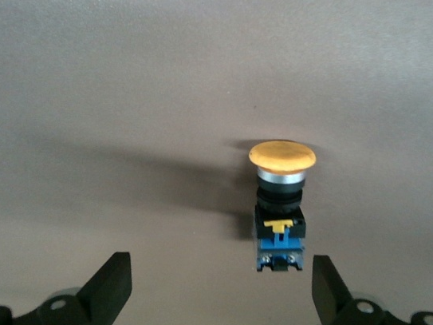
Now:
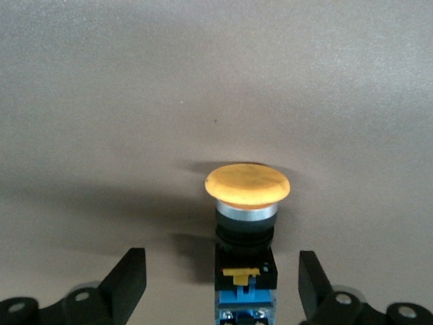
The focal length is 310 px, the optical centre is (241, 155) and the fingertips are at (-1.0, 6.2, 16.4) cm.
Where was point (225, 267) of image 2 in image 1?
[265, 220]
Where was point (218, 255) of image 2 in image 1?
[258, 212]
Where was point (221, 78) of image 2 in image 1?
[258, 72]
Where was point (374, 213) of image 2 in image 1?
[384, 181]
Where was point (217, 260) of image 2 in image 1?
[257, 217]
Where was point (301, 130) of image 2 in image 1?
[324, 113]
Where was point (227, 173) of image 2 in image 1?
[266, 148]
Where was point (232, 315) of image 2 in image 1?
[270, 259]
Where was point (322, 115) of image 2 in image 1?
[341, 101]
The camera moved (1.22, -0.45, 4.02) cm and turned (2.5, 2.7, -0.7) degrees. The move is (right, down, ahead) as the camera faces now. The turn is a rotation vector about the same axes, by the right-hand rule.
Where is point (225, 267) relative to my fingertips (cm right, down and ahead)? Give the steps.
Match in image 1: (265, 220)
Lens distortion: small
Corrected for the turn = (265, 220) rotated by (-2.5, -2.7, 0.7) degrees = (250, 234)
Disparity in y = 234 - 267 = -33 px
Pixels from centre = 234 - 155 = 79 px
Depth = (focal length · move down - pixels from centre · move ahead) / disparity = (310 · (-0.45) - 79 · 4.02) / (-33) = (-139.5 - 317.58) / (-33) = -457.08 / (-33) = 13.9 cm
Right of the camera = (x - centre x) · depth / focal length = (225 - 241) · 13.9 / 310 = -0.7 cm
Down from the camera = (y - centre y) · depth / focal length = (267 - 155) · 13.9 / 310 = 5.0 cm
From the fingertips = (right, down, depth) - fingertips = (-0.7, 5.0, 13.9) - (-1.0, 6.2, 16.4) = (0.3, -1.2, -2.5) cm
Between the fingers? maybe
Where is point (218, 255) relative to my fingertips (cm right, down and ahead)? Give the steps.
Match in image 1: (258, 212)
Lens distortion: small
Corrected for the turn = (258, 212) rotated by (-2.5, -2.7, 0.7) degrees = (243, 226)
Disparity in y = 226 - 255 = -29 px
Pixels from centre = 226 - 155 = 71 px
Depth = (focal length · move down - pixels from centre · move ahead) / disparity = (310 · (-0.45) - 71 · 4.02) / (-29) = (-139.5 - 285.42) / (-29) = -424.92 / (-29) = 14.7 cm
Right of the camera = (x - centre x) · depth / focal length = (218 - 241) · 14.7 / 310 = -1.1 cm
Down from the camera = (y - centre y) · depth / focal length = (255 - 155) · 14.7 / 310 = 4.7 cm
From the fingertips = (right, down, depth) - fingertips = (-1.1, 4.7, 14.7) - (-1.0, 6.2, 16.4) = (-0.1, -1.5, -1.7) cm
Between the fingers? maybe
